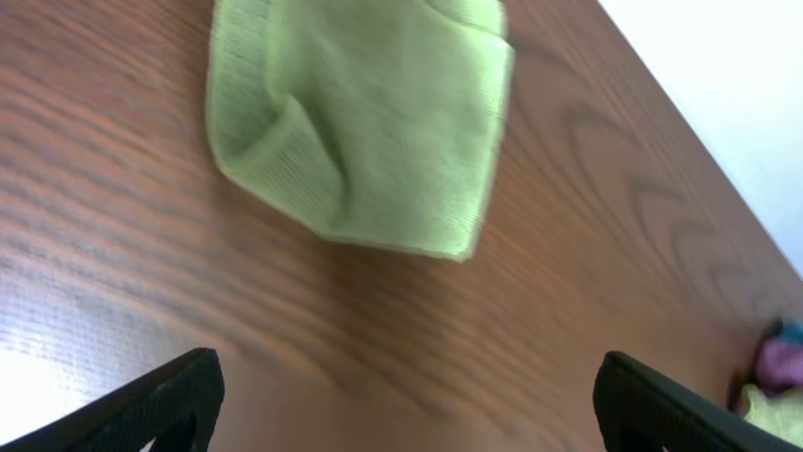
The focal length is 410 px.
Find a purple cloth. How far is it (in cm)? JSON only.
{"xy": [779, 365], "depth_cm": 53.0}
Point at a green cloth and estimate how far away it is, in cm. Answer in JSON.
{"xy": [358, 83], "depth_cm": 21.7}
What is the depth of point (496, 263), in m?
0.305
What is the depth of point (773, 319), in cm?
58.9
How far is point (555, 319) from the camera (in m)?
0.345
